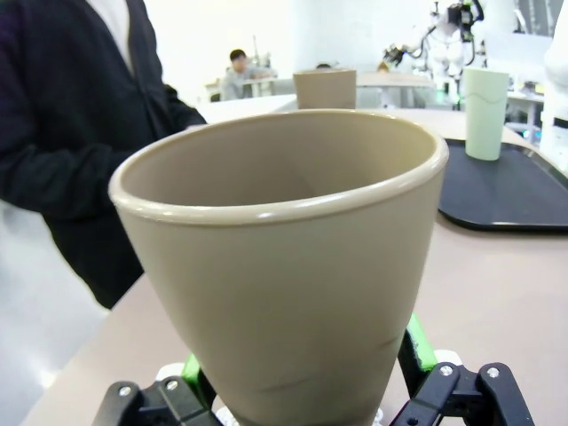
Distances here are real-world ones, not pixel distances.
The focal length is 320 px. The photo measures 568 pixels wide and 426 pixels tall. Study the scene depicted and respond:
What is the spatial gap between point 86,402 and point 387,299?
0.229 meters

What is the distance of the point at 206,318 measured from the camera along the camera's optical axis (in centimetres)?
6.2

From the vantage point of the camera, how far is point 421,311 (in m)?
0.228

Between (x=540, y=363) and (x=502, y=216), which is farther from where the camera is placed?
(x=502, y=216)

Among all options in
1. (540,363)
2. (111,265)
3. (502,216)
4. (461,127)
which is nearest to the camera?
(540,363)

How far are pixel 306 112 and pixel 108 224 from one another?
18.16 inches

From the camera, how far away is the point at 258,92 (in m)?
3.535

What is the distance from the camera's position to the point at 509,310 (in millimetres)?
207

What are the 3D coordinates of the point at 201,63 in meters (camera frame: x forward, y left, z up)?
(4.339, 1.220, 2.292)

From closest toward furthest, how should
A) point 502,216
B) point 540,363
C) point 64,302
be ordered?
point 540,363 → point 502,216 → point 64,302

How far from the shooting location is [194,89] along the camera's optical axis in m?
4.605

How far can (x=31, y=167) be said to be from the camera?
359 mm

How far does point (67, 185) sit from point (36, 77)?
181 millimetres

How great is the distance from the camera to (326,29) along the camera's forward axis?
4.363 m

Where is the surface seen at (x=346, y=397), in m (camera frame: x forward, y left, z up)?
(0.082, -0.018, -0.051)

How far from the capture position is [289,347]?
64mm

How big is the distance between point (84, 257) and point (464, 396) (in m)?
0.566

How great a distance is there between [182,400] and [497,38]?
2689mm

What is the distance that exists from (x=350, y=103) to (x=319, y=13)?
4.897m

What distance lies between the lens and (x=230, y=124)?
0.115 metres

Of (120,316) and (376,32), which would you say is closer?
(120,316)

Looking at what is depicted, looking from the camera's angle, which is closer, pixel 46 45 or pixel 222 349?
pixel 222 349

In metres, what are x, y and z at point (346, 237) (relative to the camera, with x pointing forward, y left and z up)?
(0.051, -0.010, -0.003)
